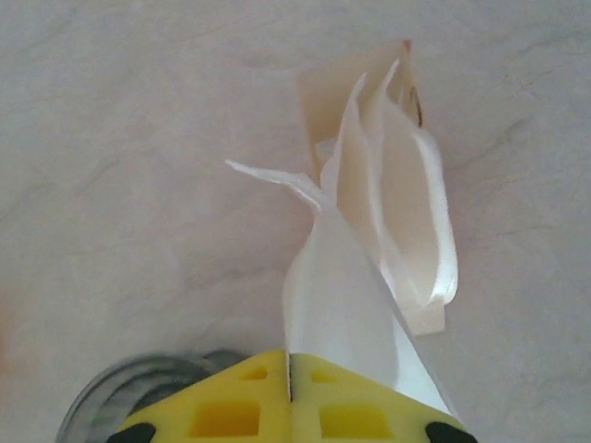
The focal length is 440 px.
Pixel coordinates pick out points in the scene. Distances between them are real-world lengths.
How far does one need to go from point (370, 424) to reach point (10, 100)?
38.4 centimetres

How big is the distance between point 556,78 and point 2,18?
43.2cm

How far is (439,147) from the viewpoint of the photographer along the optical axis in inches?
11.35

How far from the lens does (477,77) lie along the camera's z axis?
0.293 meters

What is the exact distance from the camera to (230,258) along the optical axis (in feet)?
0.967

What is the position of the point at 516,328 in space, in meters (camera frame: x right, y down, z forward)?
(0.131, 0.064, 0.264)

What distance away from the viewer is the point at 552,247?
26.9cm

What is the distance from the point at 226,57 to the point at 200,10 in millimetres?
48

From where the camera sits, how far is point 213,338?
0.287 metres

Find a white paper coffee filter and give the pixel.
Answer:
(349,298)

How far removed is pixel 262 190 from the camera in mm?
300

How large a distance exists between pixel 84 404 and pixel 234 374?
169 mm

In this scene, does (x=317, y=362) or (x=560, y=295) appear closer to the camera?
(x=317, y=362)

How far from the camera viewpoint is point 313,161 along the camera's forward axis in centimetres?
29.8

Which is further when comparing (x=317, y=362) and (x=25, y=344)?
(x=25, y=344)

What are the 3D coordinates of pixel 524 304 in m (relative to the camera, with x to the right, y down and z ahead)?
(0.137, 0.049, 0.266)

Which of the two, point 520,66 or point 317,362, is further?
point 520,66

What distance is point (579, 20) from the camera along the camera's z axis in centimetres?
29.1
